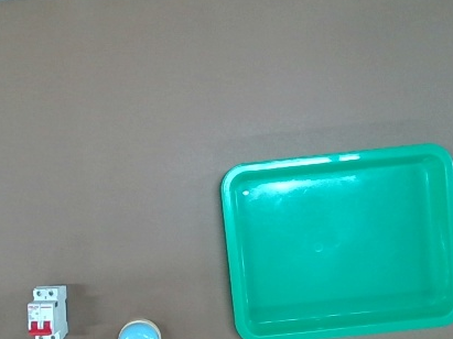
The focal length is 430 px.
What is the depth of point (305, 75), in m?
0.62
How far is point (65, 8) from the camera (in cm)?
62.9
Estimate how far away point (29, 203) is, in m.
0.65
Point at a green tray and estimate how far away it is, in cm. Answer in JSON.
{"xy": [343, 240], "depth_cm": 63.5}
